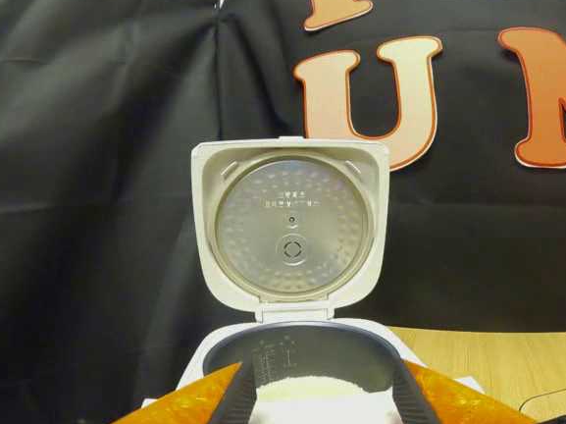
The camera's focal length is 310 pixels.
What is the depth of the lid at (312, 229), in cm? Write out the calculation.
Actual size ≈ 24.0 cm
Opposite edges: (196, 229), (385, 229)
Apparent size = 385 − 196 = 189 px
Depth = focal length × actual size ÷ apparent size = 310 × 24.0 ÷ 189 = 39.4 cm
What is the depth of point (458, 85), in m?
0.47
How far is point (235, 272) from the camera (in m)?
0.40
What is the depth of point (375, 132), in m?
0.59
